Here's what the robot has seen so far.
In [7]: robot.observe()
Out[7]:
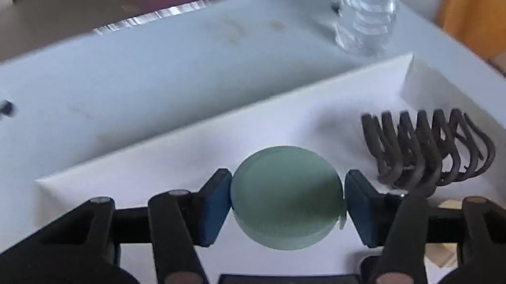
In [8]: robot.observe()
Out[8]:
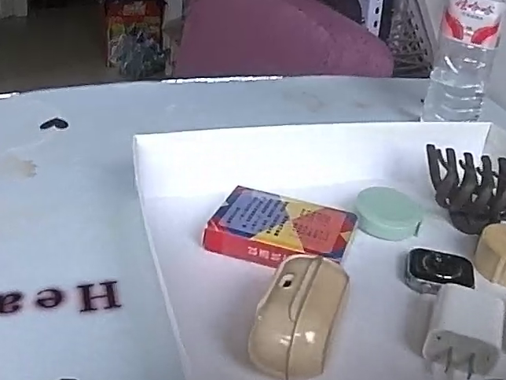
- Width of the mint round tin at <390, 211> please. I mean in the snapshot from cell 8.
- ~0.051 meters
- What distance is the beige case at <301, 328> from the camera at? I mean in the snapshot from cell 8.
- ~0.272 meters
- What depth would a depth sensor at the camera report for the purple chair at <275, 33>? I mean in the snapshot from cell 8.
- ~0.965 meters
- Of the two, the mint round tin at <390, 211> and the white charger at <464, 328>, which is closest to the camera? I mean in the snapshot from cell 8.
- The white charger
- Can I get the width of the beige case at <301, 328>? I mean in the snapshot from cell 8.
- ~0.038 meters
